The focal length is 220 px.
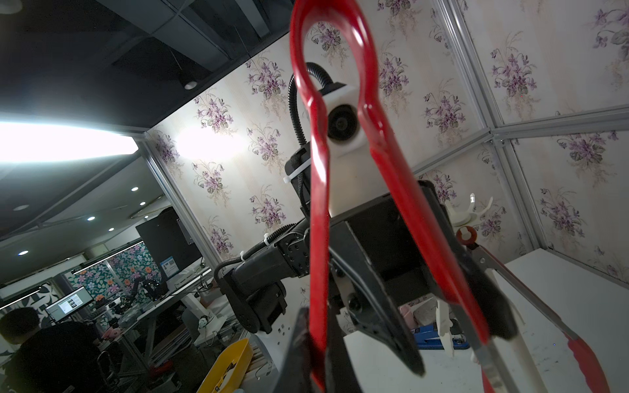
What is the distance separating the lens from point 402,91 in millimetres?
689

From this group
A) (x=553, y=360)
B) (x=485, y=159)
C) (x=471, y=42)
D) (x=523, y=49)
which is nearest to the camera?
(x=553, y=360)

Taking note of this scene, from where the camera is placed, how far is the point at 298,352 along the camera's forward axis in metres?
0.071

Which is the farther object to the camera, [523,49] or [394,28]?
[394,28]

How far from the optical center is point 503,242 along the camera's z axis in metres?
0.749

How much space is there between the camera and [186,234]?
0.911 metres

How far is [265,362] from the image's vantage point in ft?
2.886

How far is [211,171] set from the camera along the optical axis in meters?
0.783

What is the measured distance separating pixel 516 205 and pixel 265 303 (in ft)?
2.679

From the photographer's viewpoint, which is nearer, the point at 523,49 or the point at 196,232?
the point at 523,49

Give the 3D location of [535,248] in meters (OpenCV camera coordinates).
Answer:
(0.725, 0.166, 0.730)

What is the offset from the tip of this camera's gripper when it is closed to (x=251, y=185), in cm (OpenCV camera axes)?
(-23.1, -8.3, 68.6)

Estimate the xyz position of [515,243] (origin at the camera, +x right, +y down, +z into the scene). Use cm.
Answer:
(67.0, 15.2, 74.5)

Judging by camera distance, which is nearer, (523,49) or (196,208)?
(523,49)

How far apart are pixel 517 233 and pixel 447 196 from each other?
0.859 ft

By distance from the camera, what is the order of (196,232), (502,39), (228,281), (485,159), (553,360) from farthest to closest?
(196,232), (485,159), (502,39), (553,360), (228,281)

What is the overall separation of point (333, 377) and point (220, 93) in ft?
2.698

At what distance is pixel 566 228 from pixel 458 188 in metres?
0.282

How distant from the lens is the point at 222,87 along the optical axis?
0.724 meters

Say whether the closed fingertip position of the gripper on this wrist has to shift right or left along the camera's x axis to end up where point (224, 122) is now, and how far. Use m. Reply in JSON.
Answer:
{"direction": "left", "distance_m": 0.311}

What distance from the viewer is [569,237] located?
2.066 feet

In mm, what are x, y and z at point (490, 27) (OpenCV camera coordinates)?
(438, -396, 556)

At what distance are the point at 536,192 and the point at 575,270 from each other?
212 mm

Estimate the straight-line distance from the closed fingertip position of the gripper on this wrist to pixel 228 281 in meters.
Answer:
0.361

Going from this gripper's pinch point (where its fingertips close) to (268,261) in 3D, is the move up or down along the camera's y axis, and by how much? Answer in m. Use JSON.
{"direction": "down", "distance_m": 0.054}

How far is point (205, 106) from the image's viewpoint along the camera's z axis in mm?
740

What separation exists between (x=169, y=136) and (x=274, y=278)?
0.667 meters
